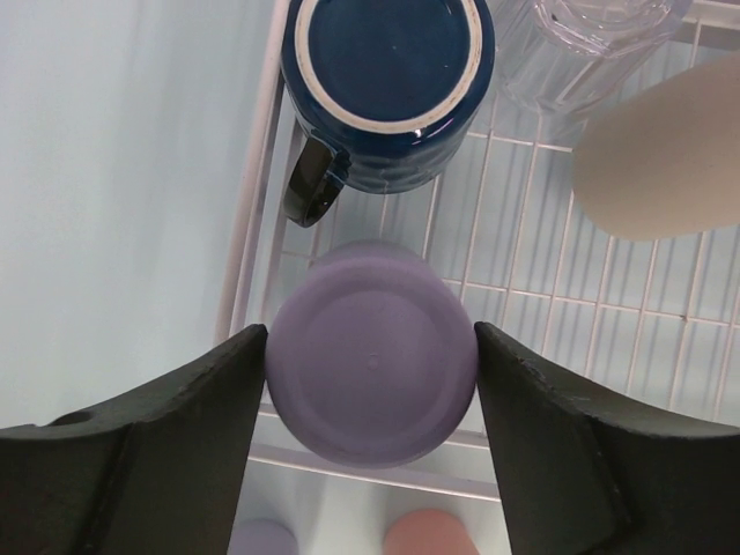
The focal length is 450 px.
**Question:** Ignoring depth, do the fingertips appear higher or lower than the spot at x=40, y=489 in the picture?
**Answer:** Higher

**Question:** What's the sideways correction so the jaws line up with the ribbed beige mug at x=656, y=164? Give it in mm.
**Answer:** Right 122 mm

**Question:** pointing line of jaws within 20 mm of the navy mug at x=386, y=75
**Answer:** No

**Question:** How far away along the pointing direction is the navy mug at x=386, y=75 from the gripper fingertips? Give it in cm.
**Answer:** 8.5 cm

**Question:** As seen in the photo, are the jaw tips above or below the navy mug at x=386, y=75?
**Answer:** Below

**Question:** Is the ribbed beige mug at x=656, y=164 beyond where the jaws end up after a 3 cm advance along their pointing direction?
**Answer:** Yes

